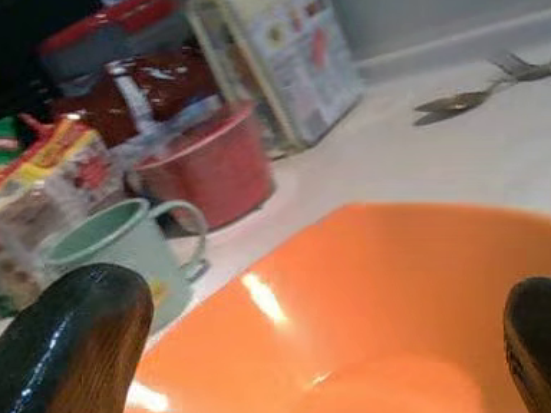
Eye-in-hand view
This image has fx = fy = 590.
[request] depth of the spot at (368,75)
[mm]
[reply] Around 686 millimetres.
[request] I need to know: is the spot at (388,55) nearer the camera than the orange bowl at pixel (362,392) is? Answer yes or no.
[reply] No
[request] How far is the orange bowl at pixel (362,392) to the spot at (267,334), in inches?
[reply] Roughly 2.2 inches in a straight line.
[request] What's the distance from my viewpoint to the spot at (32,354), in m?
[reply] Close to 0.067 metres.
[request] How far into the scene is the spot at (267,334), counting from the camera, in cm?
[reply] It's about 28.8 centimetres away.
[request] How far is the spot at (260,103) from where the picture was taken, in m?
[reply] About 0.590 metres.
